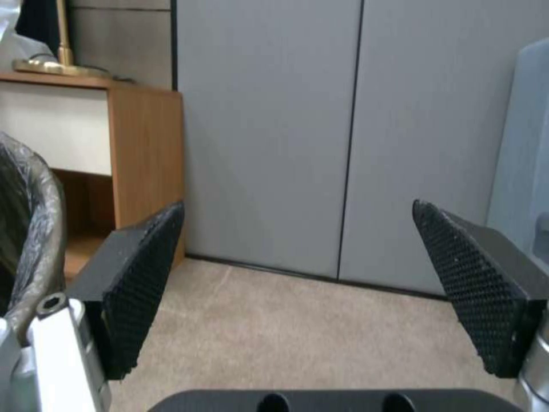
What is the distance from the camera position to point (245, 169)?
912 millimetres

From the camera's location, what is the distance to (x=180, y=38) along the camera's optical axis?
0.85 metres

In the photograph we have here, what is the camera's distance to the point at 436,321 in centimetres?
78.5

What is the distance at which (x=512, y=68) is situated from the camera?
696mm

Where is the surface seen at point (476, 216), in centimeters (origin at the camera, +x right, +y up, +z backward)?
(58.8, -2.2, -80.0)

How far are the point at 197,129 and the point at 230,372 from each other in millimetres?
580

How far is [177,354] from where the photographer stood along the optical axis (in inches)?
24.35

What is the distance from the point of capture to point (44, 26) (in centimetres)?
86.7

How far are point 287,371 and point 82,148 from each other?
58.5 cm

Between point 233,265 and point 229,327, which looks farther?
point 233,265

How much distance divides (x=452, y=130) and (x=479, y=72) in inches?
4.76

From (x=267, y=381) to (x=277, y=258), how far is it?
16.50 inches

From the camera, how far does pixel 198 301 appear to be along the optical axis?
2.628 feet

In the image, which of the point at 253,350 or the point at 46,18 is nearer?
the point at 253,350

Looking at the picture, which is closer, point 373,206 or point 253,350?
point 253,350

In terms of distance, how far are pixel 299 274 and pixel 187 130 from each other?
525 millimetres

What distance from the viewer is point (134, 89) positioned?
26.46 inches

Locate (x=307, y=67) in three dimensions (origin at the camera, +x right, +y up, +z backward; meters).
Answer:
(0.095, 0.299, -0.800)

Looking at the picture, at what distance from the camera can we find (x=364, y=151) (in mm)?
824

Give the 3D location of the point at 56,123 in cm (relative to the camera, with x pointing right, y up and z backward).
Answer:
(-48.3, 13.7, -61.1)

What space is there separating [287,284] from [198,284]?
0.29 meters
